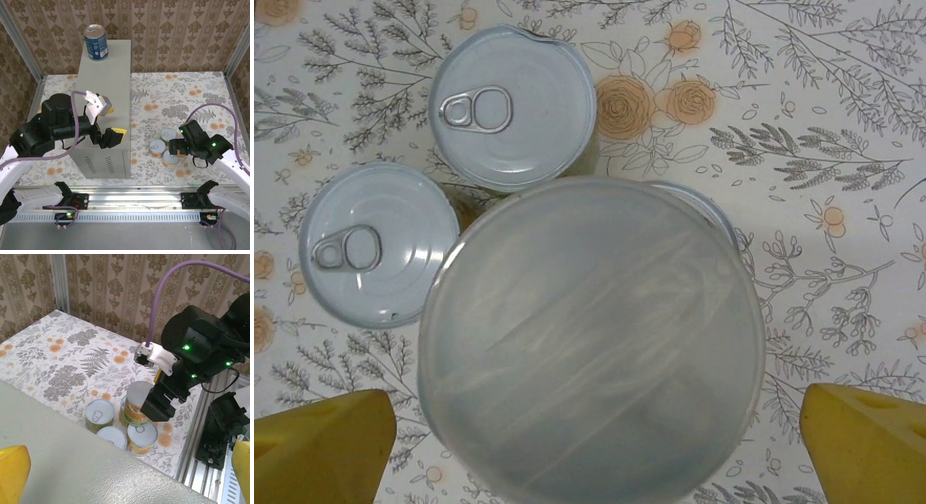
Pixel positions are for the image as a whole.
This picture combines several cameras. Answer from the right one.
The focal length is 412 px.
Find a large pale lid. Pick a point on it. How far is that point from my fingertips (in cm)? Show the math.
Where the fingertips would meet: pixel (598, 408), depth ≈ 9.3 cm
Large pale lid: pixel (590, 335), depth ≈ 8.7 cm
Forward = object depth - fingertip depth = 8.7 - 9.3 = -0.6 cm
Right of the fingertips ≈ -0.2 cm
Down from the fingertips ≈ -1.8 cm
Straight-line distance = √(forward² + right² + down²) = √((-0.6)² + (-0.2)² + (-1.8)²) = 1.9 cm
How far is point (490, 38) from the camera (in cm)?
18.2
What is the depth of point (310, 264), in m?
0.183
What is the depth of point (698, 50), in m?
0.238
